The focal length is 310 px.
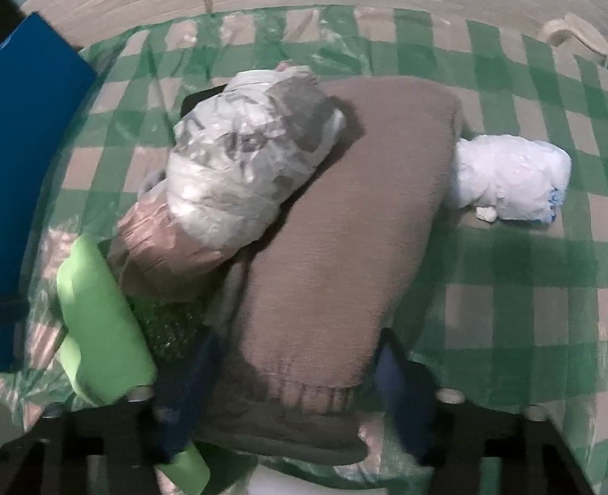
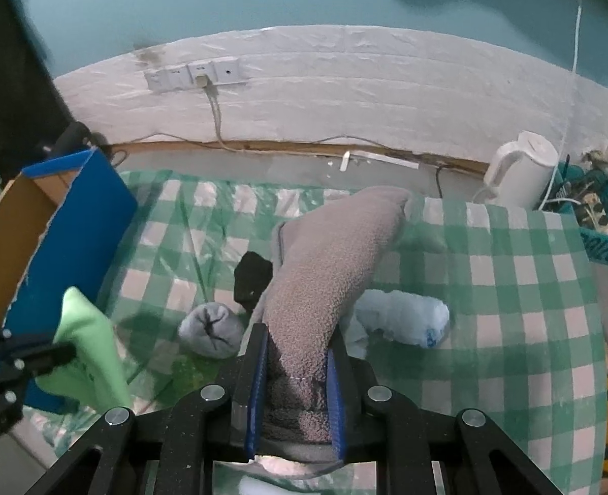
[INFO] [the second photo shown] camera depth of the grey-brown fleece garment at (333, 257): 0.112m.
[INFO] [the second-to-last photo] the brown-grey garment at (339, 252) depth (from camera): 0.109m.
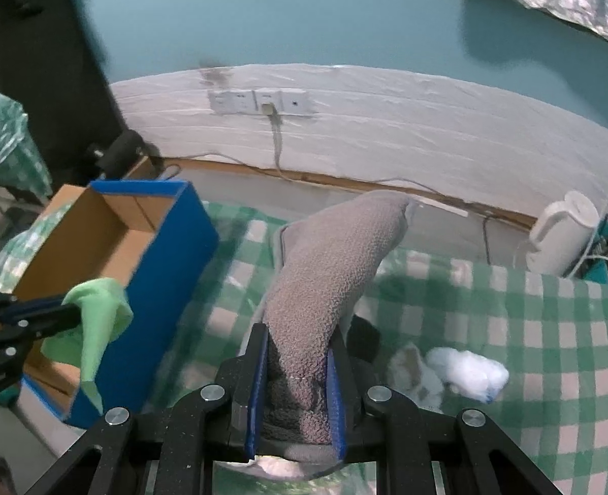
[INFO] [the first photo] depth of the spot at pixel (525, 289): 0.151m.
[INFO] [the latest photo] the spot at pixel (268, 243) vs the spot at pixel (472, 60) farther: The spot at pixel (472, 60).
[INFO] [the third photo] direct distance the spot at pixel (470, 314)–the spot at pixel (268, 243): 0.276m.
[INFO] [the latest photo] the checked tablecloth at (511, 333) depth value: 0.317m.
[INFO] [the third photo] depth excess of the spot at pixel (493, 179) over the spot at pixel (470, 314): 0.441m.
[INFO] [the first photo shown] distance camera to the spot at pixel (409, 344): 0.153m.
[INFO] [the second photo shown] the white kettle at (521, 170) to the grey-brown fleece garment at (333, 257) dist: 0.728m.
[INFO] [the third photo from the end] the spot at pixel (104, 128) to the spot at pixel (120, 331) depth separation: 0.061m.
